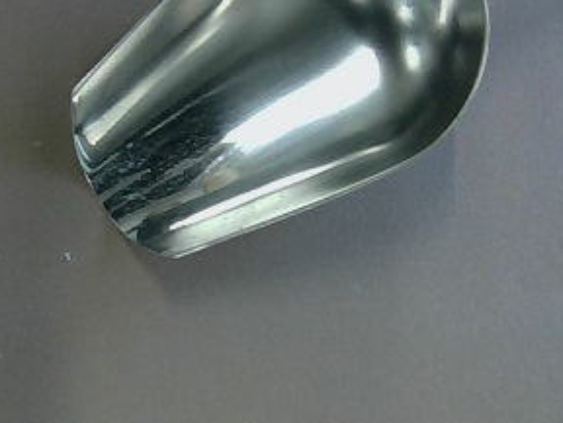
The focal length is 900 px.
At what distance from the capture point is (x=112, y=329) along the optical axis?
0.33m

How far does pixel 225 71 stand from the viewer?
1.035 ft

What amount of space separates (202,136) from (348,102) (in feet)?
0.17

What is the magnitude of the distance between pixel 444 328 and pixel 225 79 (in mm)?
122

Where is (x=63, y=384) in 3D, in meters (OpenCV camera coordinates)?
(-0.080, 0.063, 0.324)

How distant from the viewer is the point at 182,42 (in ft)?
1.03

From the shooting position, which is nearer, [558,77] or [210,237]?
[210,237]

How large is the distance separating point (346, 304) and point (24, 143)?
5.26 inches

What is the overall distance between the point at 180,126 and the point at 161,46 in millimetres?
28

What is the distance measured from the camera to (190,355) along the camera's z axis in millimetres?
329

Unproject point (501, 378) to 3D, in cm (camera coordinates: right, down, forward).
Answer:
(8.1, 6.2, 34.0)

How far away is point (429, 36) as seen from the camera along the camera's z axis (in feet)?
1.03

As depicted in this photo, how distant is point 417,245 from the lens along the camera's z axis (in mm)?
342

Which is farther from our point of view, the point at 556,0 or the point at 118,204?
the point at 556,0

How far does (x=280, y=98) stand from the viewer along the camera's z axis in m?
0.32

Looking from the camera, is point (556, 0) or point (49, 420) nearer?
point (49, 420)

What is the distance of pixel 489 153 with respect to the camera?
0.35 meters

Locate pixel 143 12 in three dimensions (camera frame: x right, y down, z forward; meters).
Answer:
(-0.052, -0.074, 0.340)

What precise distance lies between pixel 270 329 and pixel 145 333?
0.152 feet

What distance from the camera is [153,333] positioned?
0.33 meters

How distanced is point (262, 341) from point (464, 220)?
0.09 meters
